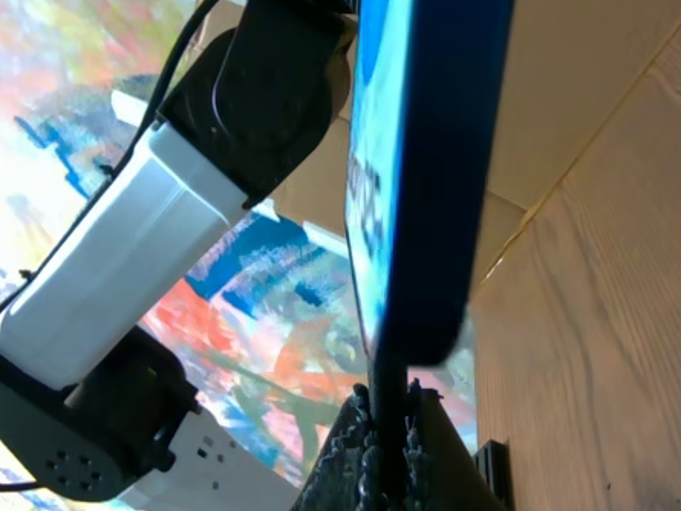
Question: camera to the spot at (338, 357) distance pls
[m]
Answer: That's 1.08 metres.

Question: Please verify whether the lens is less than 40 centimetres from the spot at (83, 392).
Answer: yes

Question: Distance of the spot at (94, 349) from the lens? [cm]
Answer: Depth: 29 centimetres.

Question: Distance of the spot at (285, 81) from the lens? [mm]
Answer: Somewhere near 202 millimetres.

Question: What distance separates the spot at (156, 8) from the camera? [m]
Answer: It's roughly 0.78 metres from the lens.

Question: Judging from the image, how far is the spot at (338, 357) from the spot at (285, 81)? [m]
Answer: Somewhere around 0.93 metres.

